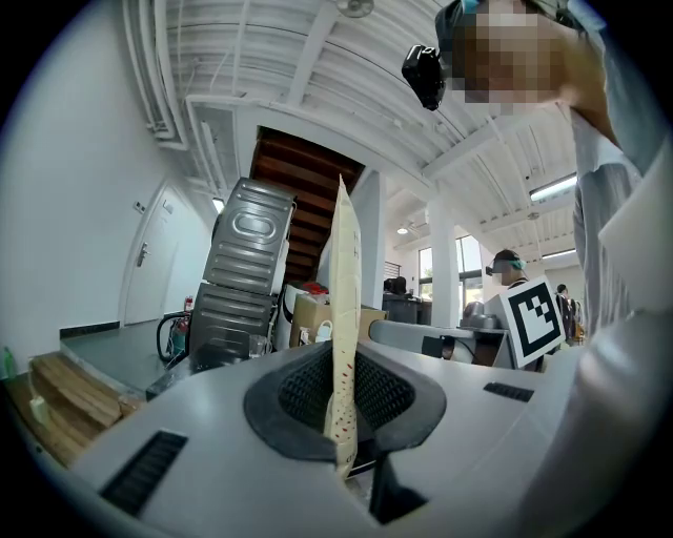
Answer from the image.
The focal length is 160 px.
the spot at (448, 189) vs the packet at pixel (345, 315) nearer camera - The packet at pixel (345, 315)
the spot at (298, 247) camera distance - 257 cm
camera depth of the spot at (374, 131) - 139 cm
